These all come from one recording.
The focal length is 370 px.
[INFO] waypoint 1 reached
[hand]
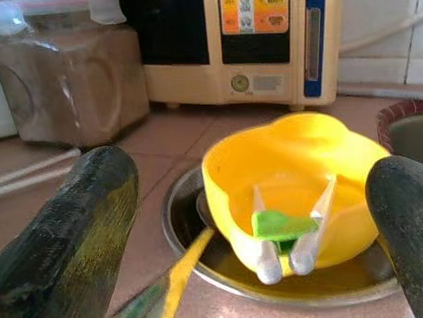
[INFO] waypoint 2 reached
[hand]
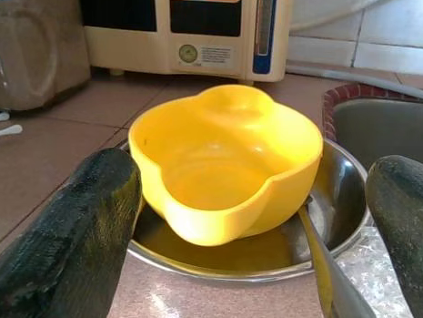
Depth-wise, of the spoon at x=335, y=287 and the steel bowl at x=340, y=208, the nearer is the spoon.
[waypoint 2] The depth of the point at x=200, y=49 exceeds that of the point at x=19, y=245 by 12.3 inches.
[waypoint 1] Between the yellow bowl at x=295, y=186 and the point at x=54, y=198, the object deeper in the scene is the yellow bowl at x=295, y=186.
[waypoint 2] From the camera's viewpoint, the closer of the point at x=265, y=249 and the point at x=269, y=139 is the point at x=265, y=249.
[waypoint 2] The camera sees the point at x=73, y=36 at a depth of 14.1 inches.
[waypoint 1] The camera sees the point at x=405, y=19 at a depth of 18.0 inches.
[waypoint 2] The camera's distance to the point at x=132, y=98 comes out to 15.2 inches.
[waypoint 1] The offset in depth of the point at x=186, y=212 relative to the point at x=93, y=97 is -4.5 inches.
